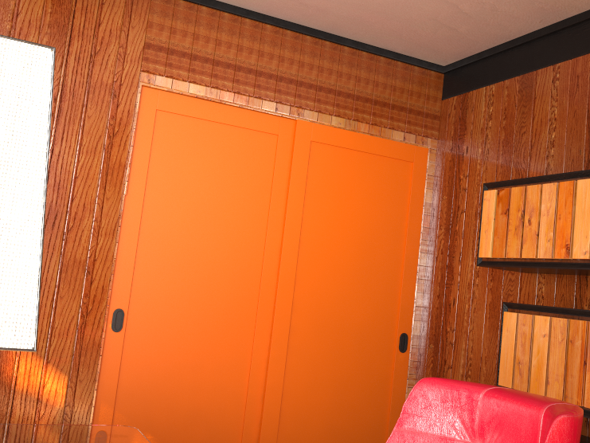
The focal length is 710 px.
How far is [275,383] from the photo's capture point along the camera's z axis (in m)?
3.72

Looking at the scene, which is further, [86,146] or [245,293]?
[245,293]

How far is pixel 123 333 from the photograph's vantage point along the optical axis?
3.44m

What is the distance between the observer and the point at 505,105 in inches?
144

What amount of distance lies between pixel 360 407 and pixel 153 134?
6.08ft

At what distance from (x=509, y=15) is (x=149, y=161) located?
190 centimetres

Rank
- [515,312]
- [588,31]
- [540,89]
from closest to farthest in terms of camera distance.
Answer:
[515,312]
[588,31]
[540,89]

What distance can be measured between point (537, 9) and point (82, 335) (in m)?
2.61

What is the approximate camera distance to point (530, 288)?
10.9 feet

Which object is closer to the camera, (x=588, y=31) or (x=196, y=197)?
(x=588, y=31)

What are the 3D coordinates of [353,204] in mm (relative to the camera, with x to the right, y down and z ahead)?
(327, -97, 3958)

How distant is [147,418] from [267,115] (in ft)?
5.41

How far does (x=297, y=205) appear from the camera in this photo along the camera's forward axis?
12.5ft

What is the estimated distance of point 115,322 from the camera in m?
3.42

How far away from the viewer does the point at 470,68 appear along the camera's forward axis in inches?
157

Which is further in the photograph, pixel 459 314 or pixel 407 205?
pixel 407 205

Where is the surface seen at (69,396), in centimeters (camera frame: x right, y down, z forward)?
(-102, 80, 329)

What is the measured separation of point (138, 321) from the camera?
3.48 meters

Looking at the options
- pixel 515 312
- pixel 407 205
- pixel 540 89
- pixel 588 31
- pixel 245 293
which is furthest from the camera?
pixel 407 205

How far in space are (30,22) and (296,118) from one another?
4.55ft

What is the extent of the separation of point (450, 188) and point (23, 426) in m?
2.58

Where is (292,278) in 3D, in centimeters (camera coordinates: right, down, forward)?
(-1, 30, 378)

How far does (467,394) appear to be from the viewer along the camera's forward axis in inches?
77.8
